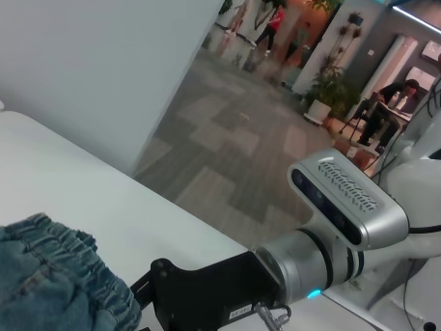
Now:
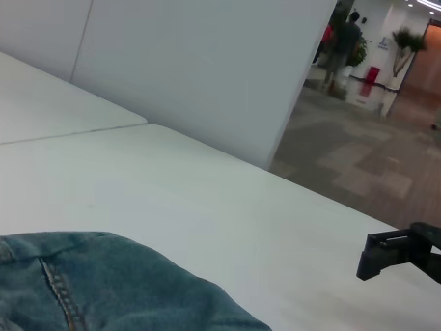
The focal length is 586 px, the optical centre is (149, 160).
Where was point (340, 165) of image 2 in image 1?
[197, 117]
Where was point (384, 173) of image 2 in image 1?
[236, 127]
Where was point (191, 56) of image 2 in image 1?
[61, 37]
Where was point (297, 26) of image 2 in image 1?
[180, 25]
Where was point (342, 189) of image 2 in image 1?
[197, 143]
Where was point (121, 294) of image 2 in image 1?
out of view
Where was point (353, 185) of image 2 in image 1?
[208, 139]
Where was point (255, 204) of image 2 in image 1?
[119, 232]
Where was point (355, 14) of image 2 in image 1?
out of view
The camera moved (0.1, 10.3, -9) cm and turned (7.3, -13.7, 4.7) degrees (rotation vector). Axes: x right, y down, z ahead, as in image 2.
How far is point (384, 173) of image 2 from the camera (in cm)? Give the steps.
Match in image 1: (236, 127)
Lens distortion: small
Corrected for the turn = (236, 127) rotated by (-7.3, 13.7, -4.7) degrees = (387, 189)
Disparity in y = 189 - 173 = 16 px
Pixels from centre = 189 - 160 = 29 px
Depth = (focal length × move down - pixels from centre × move ahead) / disparity = (586 × 10.3 - 29 × (-9)) / 16 = (6035.8 - (-261)) / 16 = 6296.8 / 16 = 393.6 cm
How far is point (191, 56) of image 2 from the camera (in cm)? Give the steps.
Match in image 1: (61, 37)
Lens distortion: small
Corrected for the turn = (61, 37) rotated by (-7.3, 13.7, -4.7) degrees = (196, 116)
Disparity in y = 116 - 56 = 60 px
Pixels from centre = 116 - 160 = -44 px
Depth = (focal length × move down - pixels from centre × move ahead) / disparity = (586 × 10.3 - (-44) × (-9)) / 60 = (6035.8 - 396) / 60 = 5639.8 / 60 = 94.0 cm
